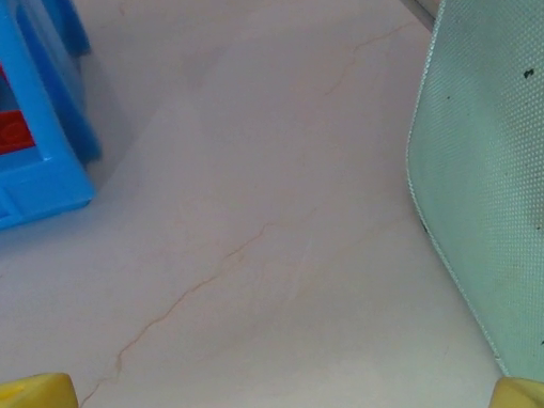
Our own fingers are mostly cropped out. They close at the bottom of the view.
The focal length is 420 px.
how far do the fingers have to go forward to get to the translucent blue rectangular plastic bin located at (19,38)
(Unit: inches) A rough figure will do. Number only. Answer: 5
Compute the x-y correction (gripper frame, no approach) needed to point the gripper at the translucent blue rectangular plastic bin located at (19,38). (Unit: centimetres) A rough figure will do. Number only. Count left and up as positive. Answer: (12, 7)
